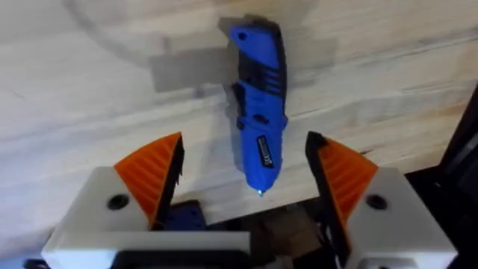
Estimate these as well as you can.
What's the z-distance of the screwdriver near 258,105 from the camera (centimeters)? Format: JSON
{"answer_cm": 26.2}
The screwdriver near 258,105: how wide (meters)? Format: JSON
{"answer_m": 0.045}
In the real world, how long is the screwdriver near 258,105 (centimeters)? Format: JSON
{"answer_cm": 19.2}
